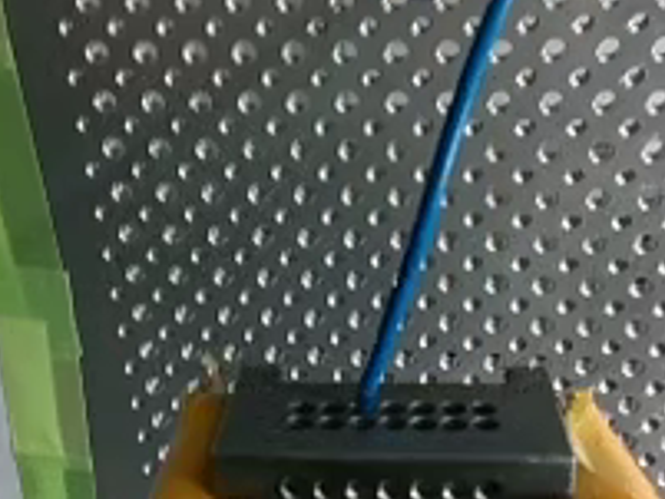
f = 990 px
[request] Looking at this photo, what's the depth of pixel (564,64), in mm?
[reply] 375
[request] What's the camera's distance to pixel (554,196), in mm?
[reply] 403
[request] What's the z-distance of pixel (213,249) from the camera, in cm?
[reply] 43.6
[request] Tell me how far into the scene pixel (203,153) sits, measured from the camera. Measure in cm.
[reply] 41.8
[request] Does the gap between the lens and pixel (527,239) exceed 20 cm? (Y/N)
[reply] Y
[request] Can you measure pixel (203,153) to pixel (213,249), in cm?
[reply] 4.4
